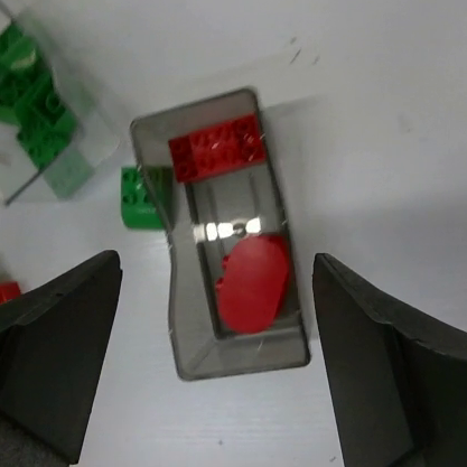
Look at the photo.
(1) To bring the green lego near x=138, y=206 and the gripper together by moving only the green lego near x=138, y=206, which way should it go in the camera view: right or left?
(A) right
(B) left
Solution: A
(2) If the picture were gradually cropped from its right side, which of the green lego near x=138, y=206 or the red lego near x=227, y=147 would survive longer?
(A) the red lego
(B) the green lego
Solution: B
